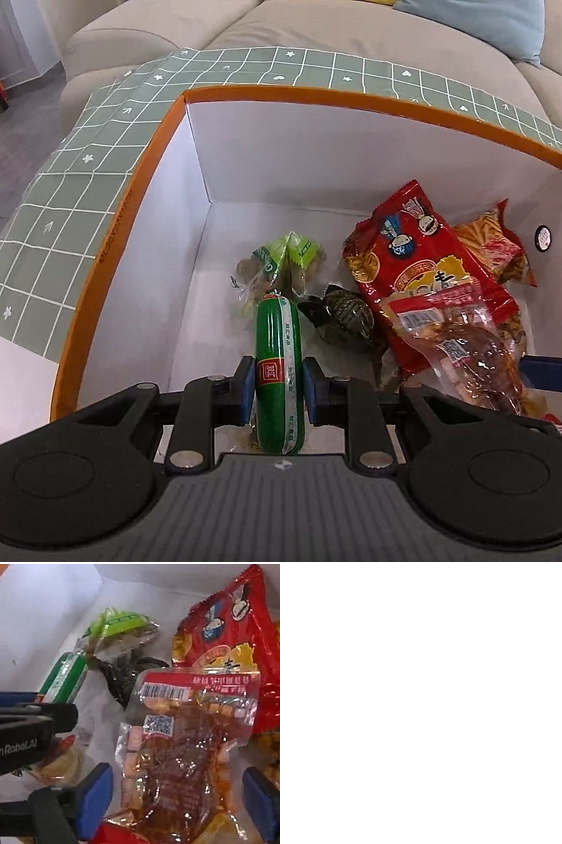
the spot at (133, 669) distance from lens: 25.0 cm
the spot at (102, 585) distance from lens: 34.2 cm
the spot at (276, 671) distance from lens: 18.6 cm
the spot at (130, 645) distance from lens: 25.7 cm
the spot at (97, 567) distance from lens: 32.7 cm
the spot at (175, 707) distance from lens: 15.8 cm
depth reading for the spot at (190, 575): 27.4 cm
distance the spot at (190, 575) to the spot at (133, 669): 9.5 cm
